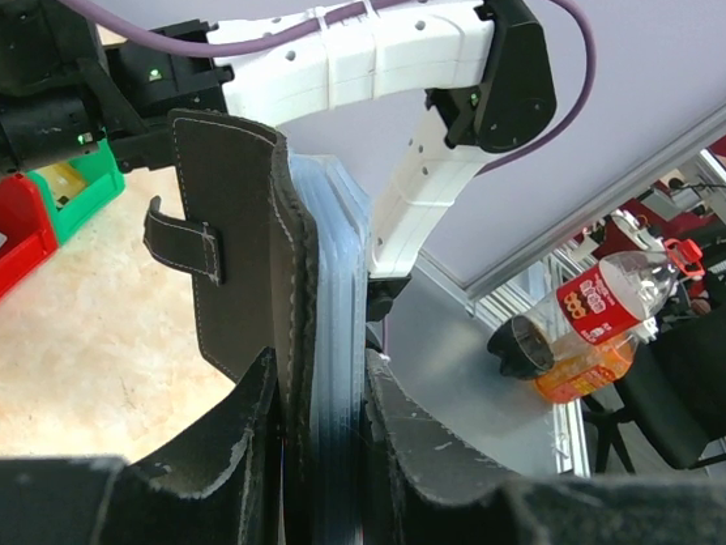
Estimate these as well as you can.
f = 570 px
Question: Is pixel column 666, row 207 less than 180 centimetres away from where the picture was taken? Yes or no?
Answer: Yes.

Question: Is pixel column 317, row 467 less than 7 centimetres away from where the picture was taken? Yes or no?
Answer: No.

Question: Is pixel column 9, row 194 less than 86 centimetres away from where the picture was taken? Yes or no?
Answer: Yes.

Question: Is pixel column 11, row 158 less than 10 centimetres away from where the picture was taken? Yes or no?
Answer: No.

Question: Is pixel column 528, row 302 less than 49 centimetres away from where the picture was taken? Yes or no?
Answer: No.

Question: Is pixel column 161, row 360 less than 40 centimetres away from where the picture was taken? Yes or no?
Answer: No.

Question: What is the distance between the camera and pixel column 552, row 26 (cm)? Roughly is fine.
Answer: 76 centimetres.

